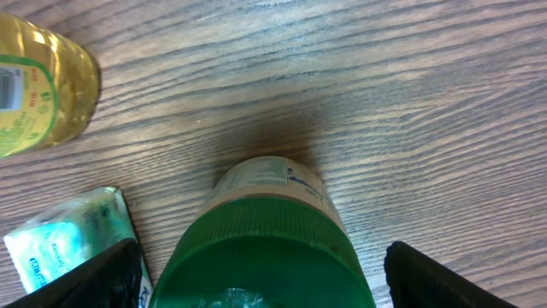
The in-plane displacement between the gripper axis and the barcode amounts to 9.5 centimeters left and 4.5 centimeters up.
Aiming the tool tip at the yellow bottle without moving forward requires 9.3 centimeters left and 5.5 centimeters up.
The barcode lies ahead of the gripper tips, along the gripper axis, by 2.7 centimeters.
